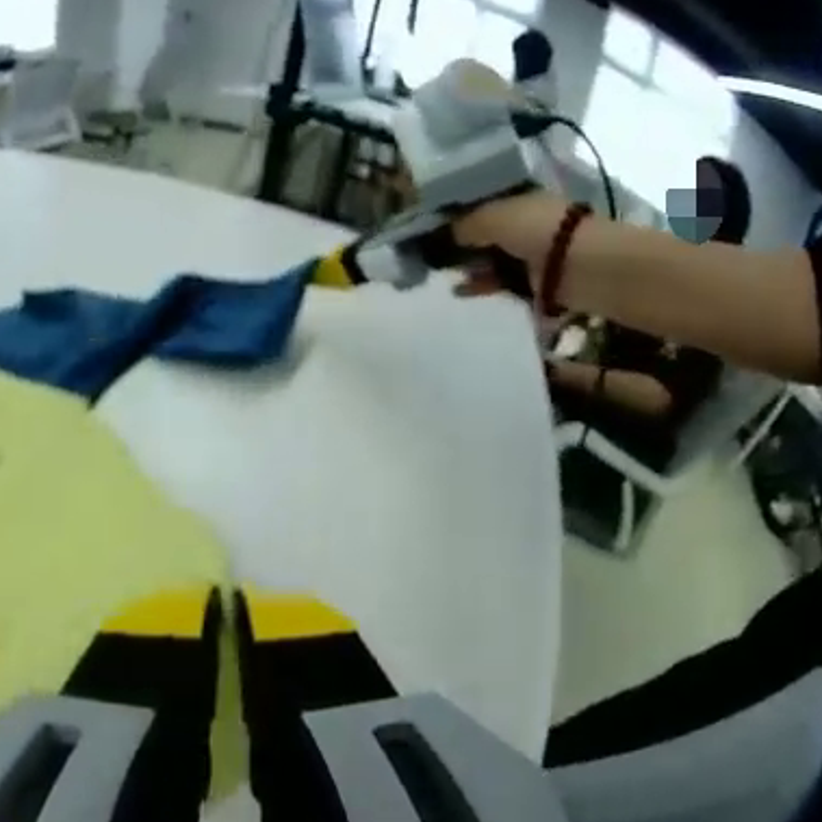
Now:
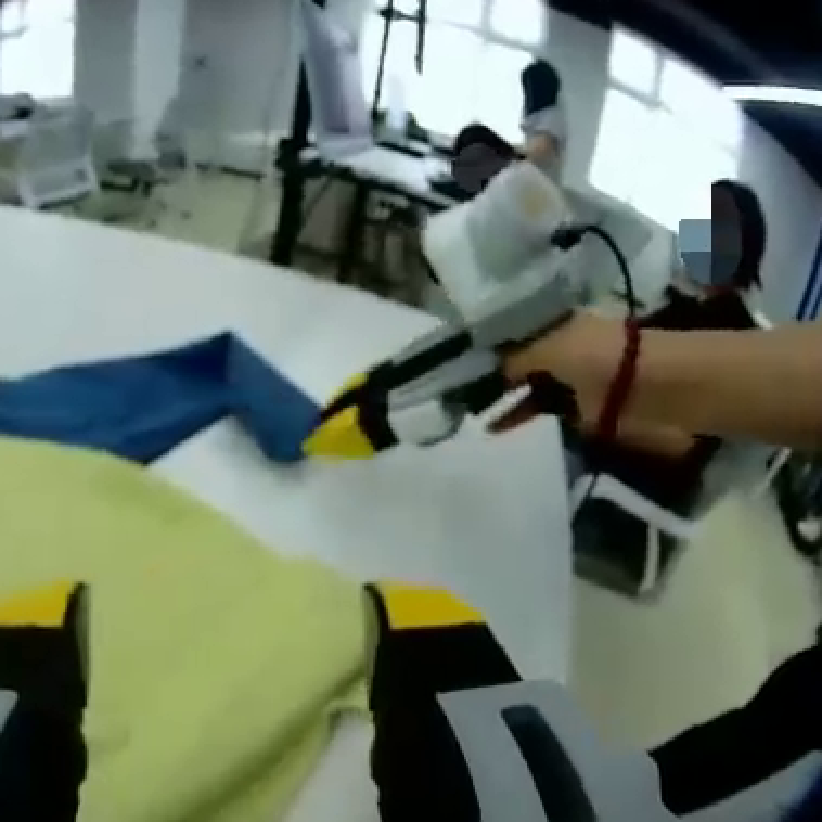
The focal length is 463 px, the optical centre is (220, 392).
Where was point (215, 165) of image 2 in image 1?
[199, 119]
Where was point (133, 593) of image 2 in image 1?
[115, 507]
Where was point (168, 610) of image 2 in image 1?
[151, 524]
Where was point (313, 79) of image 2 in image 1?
[308, 25]
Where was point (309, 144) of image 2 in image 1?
[300, 89]
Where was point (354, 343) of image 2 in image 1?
hidden
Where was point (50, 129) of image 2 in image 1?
[33, 78]
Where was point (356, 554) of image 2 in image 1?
[343, 473]
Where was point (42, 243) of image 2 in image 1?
[22, 181]
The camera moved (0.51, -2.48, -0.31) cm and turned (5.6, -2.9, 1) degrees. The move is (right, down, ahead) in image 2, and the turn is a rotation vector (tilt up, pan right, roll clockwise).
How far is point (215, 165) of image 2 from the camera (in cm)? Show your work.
Match in image 1: (199, 119)
Lens distortion: too large to triangulate
Depth by eye ≈ 434.0 cm
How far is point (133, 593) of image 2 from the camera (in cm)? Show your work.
Match in image 1: (115, 507)
Lens distortion: too large to triangulate
Depth by eye ≈ 22.5 cm
